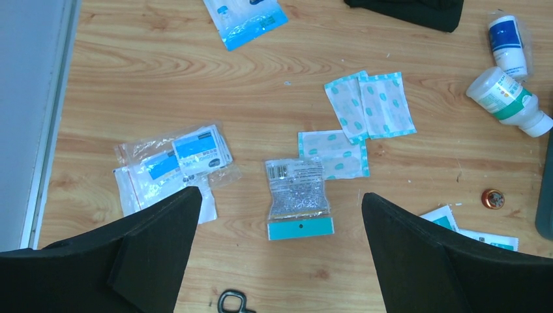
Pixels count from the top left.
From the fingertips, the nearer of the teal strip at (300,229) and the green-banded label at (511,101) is the teal strip.
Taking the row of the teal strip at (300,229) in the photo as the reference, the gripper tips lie above it.
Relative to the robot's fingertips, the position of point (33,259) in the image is lower.
